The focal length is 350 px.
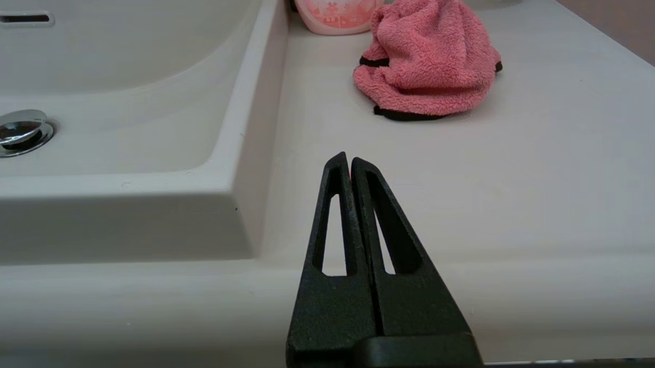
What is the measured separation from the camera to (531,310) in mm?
194

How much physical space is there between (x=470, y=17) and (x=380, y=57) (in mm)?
84

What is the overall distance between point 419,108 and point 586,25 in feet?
0.95

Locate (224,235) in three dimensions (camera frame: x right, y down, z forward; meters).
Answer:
(-0.058, 0.029, 0.197)

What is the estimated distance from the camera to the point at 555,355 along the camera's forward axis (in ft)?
0.67

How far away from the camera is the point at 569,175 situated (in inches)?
9.93

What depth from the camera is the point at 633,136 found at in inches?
10.92

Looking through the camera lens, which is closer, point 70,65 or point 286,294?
point 286,294

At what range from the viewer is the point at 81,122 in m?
0.41

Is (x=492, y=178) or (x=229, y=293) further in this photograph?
(x=492, y=178)

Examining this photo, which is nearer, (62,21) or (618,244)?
(618,244)

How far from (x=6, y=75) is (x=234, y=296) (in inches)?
17.92

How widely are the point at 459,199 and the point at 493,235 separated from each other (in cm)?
3.3

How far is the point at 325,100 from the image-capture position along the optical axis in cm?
32.5

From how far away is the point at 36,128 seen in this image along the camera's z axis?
383 millimetres

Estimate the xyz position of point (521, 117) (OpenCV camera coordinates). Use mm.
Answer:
(165, -57, 298)

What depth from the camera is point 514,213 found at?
9.10 inches

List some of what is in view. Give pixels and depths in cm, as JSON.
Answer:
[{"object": "coral-pink towel", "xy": [426, 54], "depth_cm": 28.2}]
